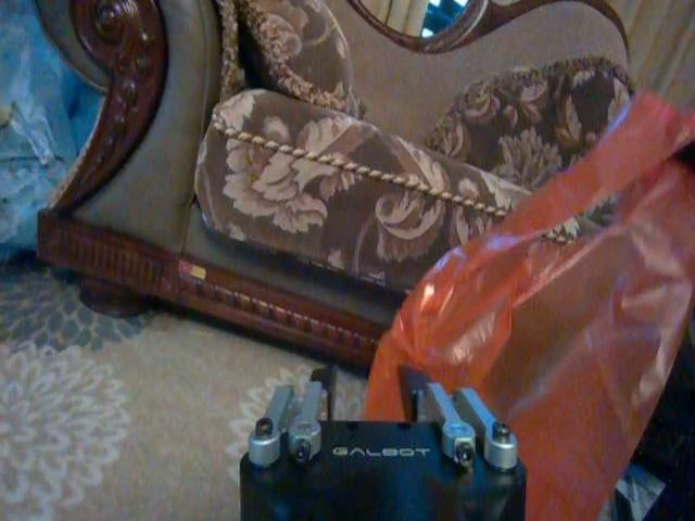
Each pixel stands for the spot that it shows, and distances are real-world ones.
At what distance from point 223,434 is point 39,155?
58.2 cm

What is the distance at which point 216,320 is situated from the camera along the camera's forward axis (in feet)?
2.86

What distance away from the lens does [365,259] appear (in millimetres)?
686

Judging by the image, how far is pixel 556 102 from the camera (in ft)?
4.35

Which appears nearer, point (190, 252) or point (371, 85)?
point (190, 252)

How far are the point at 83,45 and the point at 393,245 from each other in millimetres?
612

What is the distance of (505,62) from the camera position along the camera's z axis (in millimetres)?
1507

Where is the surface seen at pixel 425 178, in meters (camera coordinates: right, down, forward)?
(0.141, -0.125, 0.690)

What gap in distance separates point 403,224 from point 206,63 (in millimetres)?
435

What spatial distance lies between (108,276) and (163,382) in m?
0.21

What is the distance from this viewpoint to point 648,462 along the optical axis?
104.8cm

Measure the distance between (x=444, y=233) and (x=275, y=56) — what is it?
0.42 meters

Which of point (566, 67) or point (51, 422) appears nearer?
point (51, 422)

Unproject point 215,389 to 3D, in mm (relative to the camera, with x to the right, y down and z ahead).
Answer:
(-282, 194, 725)

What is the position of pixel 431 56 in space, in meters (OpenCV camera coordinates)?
(0.337, -0.663, 1.509)

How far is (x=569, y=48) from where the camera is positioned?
1.53 metres

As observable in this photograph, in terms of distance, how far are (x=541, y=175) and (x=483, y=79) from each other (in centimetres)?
34.2

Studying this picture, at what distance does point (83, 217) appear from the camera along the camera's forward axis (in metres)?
0.71

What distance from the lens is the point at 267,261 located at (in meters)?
0.77

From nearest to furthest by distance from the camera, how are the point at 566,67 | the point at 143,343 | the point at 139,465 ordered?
1. the point at 139,465
2. the point at 143,343
3. the point at 566,67

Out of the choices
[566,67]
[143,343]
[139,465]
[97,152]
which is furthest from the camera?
[566,67]

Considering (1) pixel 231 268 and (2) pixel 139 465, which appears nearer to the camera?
(2) pixel 139 465

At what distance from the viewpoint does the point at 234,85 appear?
2.366 ft
